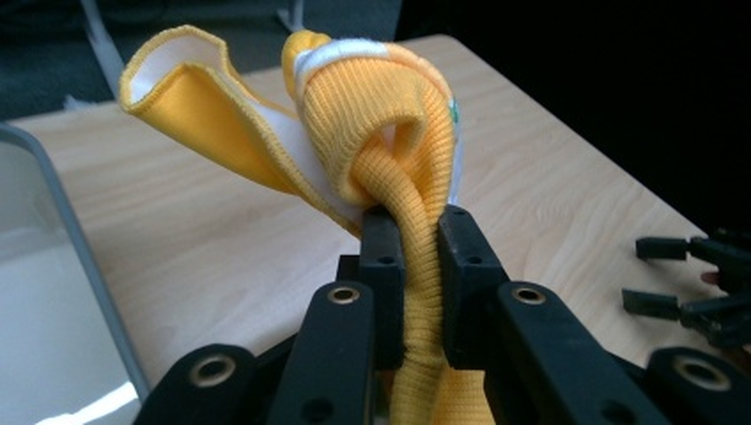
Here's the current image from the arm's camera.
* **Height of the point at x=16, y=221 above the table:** 1.9 centimetres.
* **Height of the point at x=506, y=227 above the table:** 0.0 centimetres.
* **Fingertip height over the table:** 17.7 centimetres.
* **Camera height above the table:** 26.7 centimetres.
